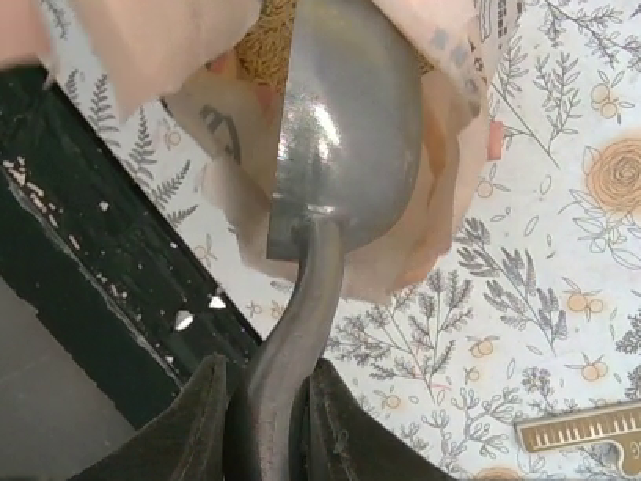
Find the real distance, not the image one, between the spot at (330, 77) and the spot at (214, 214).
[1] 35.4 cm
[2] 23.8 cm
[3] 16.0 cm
[2] 23.8 cm

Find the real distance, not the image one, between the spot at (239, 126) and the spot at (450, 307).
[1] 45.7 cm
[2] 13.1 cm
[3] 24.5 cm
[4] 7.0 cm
[3] 24.5 cm

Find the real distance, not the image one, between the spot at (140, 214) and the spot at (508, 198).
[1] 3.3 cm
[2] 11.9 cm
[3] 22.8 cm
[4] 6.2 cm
[3] 22.8 cm

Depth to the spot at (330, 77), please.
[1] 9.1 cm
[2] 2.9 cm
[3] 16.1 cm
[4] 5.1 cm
[3] 16.1 cm

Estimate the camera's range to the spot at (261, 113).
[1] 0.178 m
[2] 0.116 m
[1] 0.178 m

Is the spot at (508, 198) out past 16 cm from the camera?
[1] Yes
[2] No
[1] Yes

